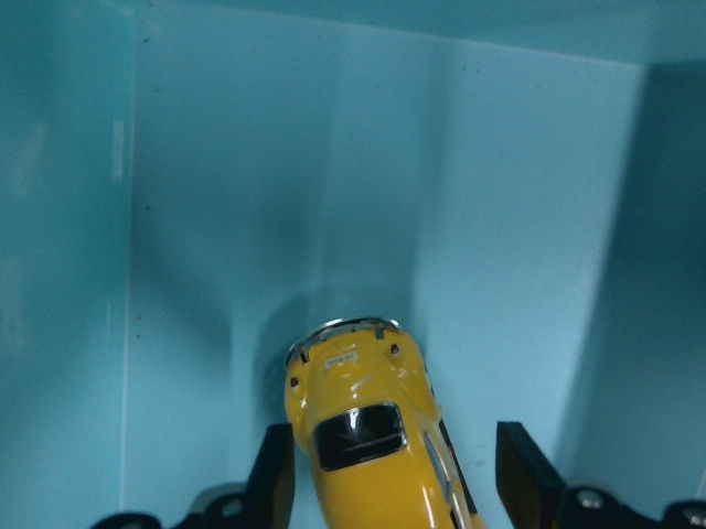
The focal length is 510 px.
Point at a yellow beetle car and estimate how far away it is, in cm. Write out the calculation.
Pixel: (364, 413)
Endpoints: (310, 460), (439, 413)
Span in the image = sqrt((439 - 310)^2 + (460 - 413)^2) = 137 px
Real span: about 4.4 cm
Distance from the camera = focal length * real span / span in the image = 510 * 4.4 / 137 = 16.4 cm
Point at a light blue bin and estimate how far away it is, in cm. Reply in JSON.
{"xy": [234, 175], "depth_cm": 16.9}
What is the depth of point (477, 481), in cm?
19.4
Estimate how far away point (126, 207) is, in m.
0.17
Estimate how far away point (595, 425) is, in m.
0.19
